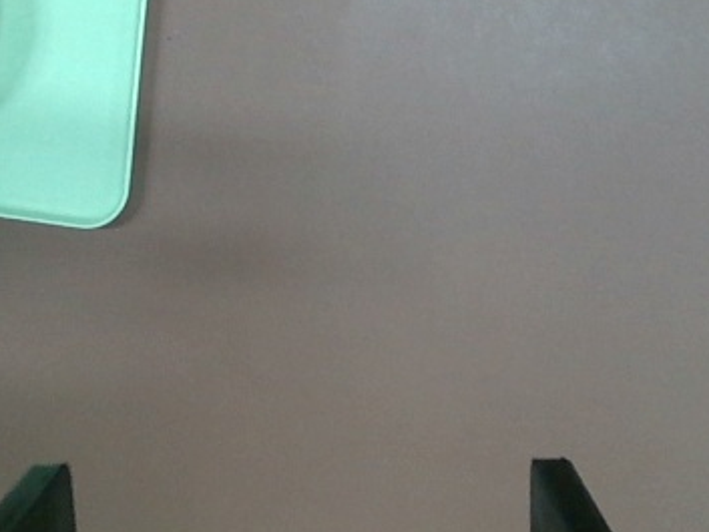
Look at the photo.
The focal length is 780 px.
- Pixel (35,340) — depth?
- About 0.648 meters.
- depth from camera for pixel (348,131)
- About 0.599 meters.
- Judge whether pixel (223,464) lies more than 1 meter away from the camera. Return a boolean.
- False
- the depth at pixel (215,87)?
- About 0.592 meters.
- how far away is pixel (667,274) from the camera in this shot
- About 0.626 meters.
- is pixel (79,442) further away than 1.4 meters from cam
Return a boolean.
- False
